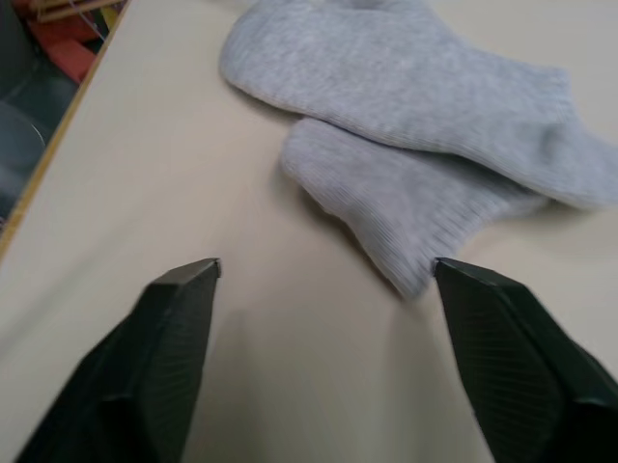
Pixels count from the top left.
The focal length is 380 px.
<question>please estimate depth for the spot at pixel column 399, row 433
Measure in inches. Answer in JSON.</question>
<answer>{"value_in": 3.5}</answer>
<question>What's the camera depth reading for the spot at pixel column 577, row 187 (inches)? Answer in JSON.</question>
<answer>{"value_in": 4.3}</answer>
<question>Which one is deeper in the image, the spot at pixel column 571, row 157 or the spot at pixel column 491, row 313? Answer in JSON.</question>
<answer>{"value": "spot at pixel column 571, row 157"}</answer>
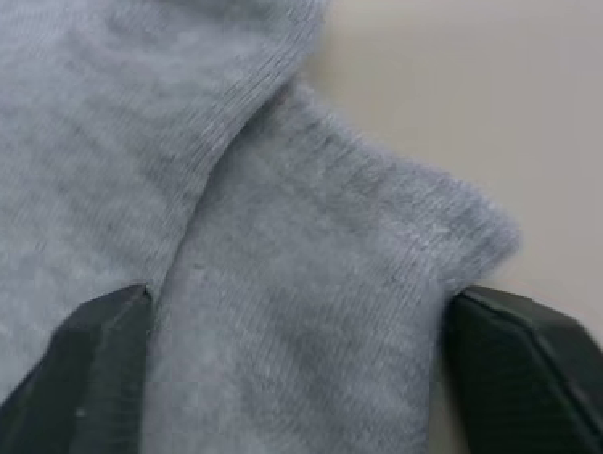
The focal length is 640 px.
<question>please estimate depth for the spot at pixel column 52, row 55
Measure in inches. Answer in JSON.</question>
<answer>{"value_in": 4.1}</answer>
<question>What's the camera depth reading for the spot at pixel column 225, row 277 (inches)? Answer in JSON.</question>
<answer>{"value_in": 3.8}</answer>
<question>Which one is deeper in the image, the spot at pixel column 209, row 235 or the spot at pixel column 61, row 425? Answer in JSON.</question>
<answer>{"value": "spot at pixel column 209, row 235"}</answer>
